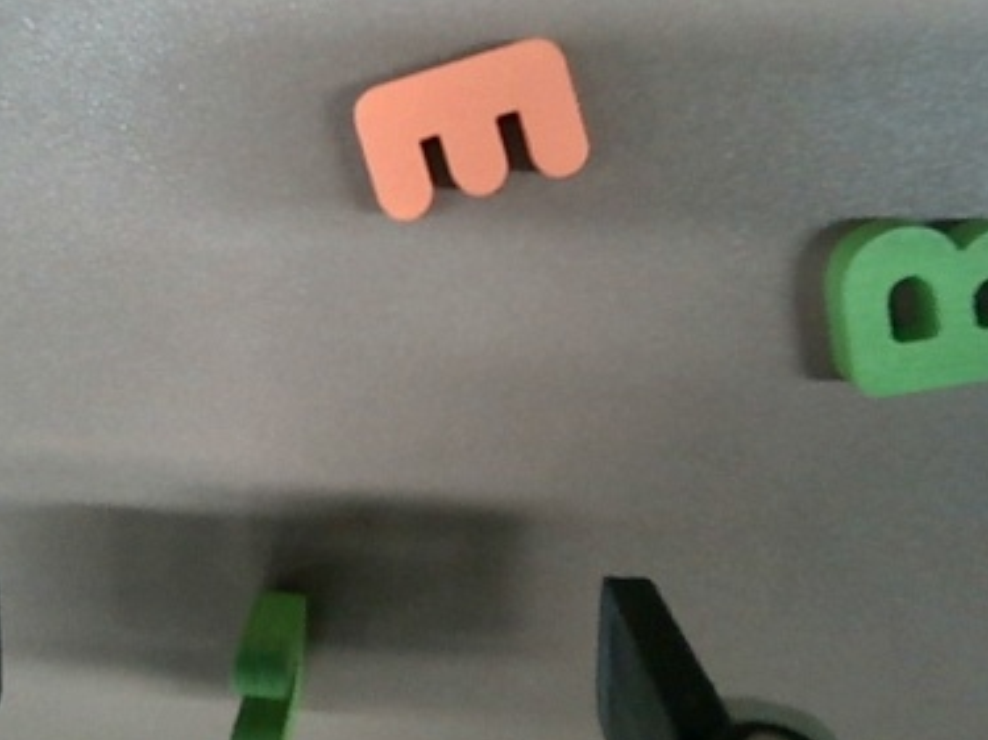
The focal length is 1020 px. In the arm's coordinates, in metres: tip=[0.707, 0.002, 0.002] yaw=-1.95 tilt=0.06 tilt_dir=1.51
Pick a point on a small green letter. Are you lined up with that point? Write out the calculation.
Small green letter: pixel (962, 306)
Where the gripper would land: (299, 626)
Error right in the image ≈ 0.100 m
Error up in the image ≈ 0.052 m
Image right, in the arm's axes = (cos(yaw), sin(yaw)) = (cos(-1.95), sin(-1.95)) = (-0.370, -0.929)
Image up, in the arm's axes = (-sin(yaw), cos(yaw)) = (0.929, -0.370)
Move = error right × image right + error up × image up = 0.100 × (-0.370, -0.929) + 0.052 × (0.929, -0.370) = (0.011, -0.112) m
Target = tip + move = (0.707, 0.002) + (0.011, -0.112) = (0.718, -0.110) m
Length of the move = √(0.011² + (-0.112)²) = 0.113 m
Lined up (within 0.02 m)? 0.113 ≥ 0.02, so no
